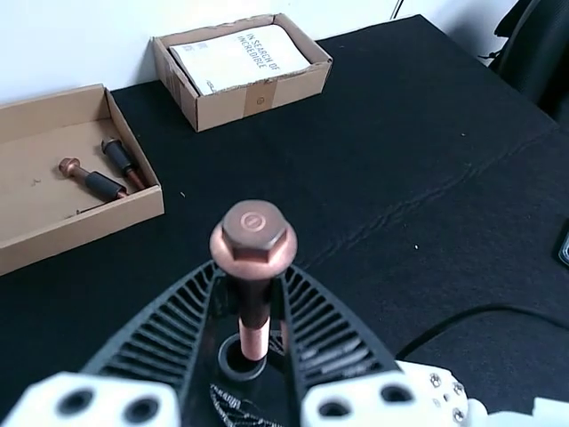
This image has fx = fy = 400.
Depth estimate for the spot at pixel column 203, row 126, please. (in millimetres)
Answer: Approximately 449 millimetres
distance camera the spot at pixel column 246, row 279
(in millimetres)
Answer: Approximately 107 millimetres
Is the upright bolt at pixel column 253, row 238 nearer to the camera than the spot at pixel column 539, row 364, or the other way round?
Answer: The upright bolt at pixel column 253, row 238
how much behind the spot at pixel column 468, row 233 is the spot at pixel column 447, row 137
(in millimetres)
Answer: Approximately 83 millimetres
Compare the depth of the spot at pixel column 40, row 160 and the spot at pixel column 259, row 140. Which is farther?
Answer: The spot at pixel column 259, row 140
